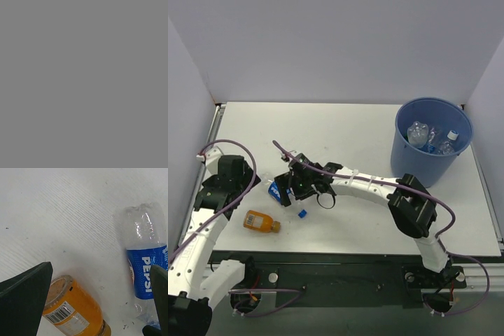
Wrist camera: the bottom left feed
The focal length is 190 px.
Please report the distance between the lens and the orange bottle at <74, 313>.
A: 1040 millimeters
B: 498 millimeters
C: 114 millimeters
D: 239 millimeters
Answer: D
Can you confirm the orange bottle at <74, 313> lies to the right of the end effector?
A: Yes
B: No
Answer: B
